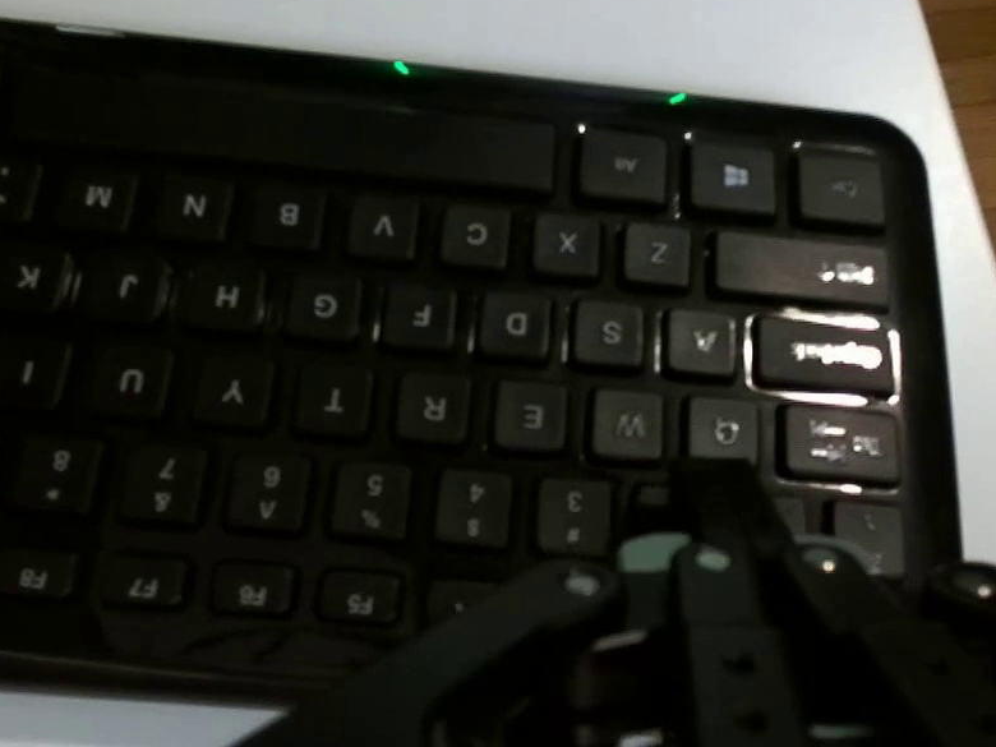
The real-world length of the long space bar at (202, 121) comes to approximately one hundred twelve millimetres.
The camera sees the keyboard at (230, 339) at a depth of one hundred eighty-four millimetres.
